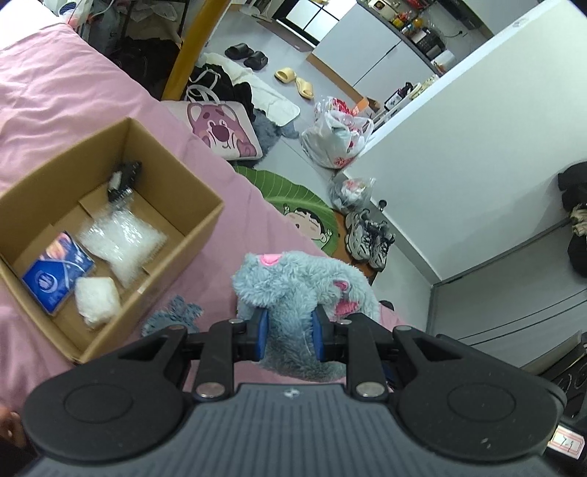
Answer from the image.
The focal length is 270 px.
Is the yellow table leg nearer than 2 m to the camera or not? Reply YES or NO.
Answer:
YES
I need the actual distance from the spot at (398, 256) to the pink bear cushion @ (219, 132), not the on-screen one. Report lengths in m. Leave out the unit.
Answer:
1.099
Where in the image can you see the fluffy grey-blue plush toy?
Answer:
(293, 286)
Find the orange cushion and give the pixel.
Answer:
Not in view
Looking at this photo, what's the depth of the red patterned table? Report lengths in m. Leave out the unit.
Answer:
No red patterned table in view
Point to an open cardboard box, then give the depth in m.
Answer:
(183, 172), 0.249 m
